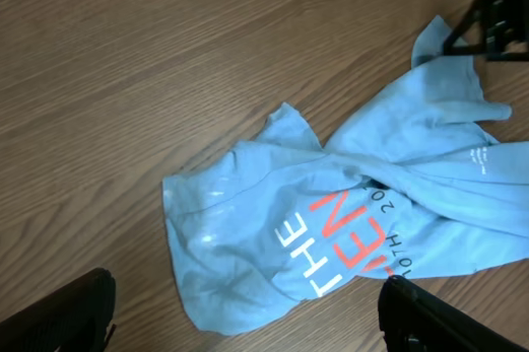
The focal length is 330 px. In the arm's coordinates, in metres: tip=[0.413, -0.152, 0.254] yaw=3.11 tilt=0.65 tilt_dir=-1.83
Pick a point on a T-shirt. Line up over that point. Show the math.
T-shirt: pixel (418, 200)
Where the gripper would land: (204, 245)
Offset right in the picture ≈ 0.245 m
Offset up in the picture ≈ 0.052 m
Picture right, in the arm's axes = (cos(yaw), sin(yaw)) = (cos(3.11), sin(3.11)) = (-1.000, 0.032)
Picture up, in the arm's axes = (-sin(yaw), cos(yaw)) = (-0.032, -1.000)
Move = offset right · picture right + offset up · picture up = 0.245 · (-1.000, 0.032) + 0.052 · (-0.032, -1.000) = (-0.247, -0.044) m
New position = tip + move = (0.413, -0.152) + (-0.247, -0.044) = (0.166, -0.196) m
Distance to move = √((-0.247)² + (-0.044)²) = 0.251 m
Lined up before the move (within 0.02 m)? 0.251 ≥ 0.02, so no
